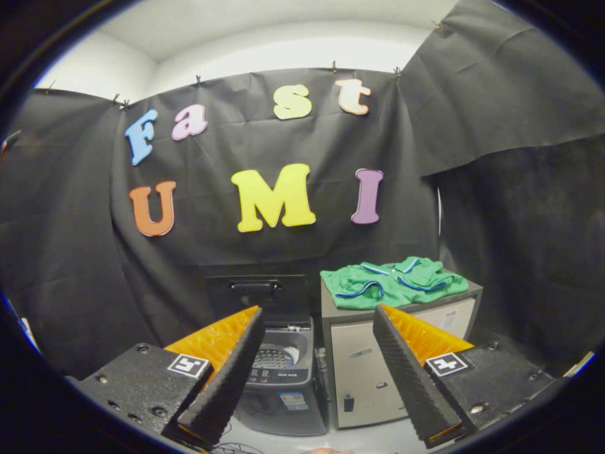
Q1. Depth comparison between the small black-and-white square marker located at (188, 365) and the light grey box-shaped cabinet located at (366, 378): which is farther? Answer in JSON.
A1. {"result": "light grey box-shaped cabinet"}

Q2. dist the small black-and-white square marker located at (188, 365) to pixel (211, 154)? (in centimeters) Answer in JSON.
A2. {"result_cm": 107.5}

Q3. Looking at this photo, what's the depth of pixel (349, 283)? (in centimeters) Answer in JSON.
A3. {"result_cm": 55.2}

Q4. How far away does pixel (211, 154) sit from the point where this was shot? (in centimeters) Answer in JSON.
A4. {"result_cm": 95.0}

Q5. Tell me how far into the scene pixel (275, 330) sits, measured from the camera. (in centimeters) Answer in JSON.
A5. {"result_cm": 70.8}

Q6. Distance between the light grey box-shaped cabinet located at (366, 378) and pixel (349, 283) please
(in centimeters) Answer in JSON.
A6. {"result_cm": 32.8}

